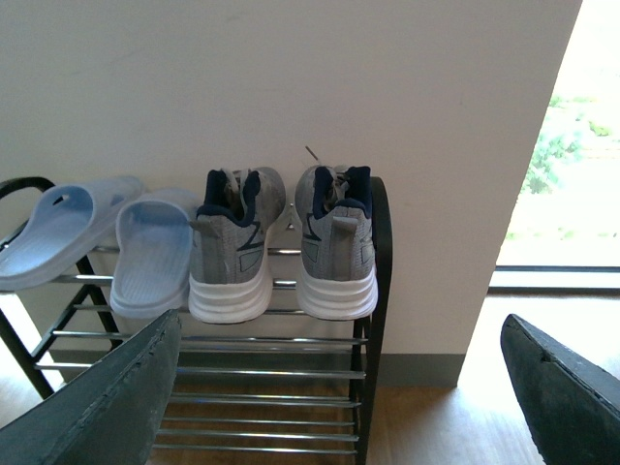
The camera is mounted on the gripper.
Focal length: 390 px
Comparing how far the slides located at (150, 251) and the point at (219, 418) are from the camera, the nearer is the slides located at (150, 251).
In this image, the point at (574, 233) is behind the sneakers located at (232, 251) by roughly 87.8 cm.
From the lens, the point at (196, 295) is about 35.2 cm away.
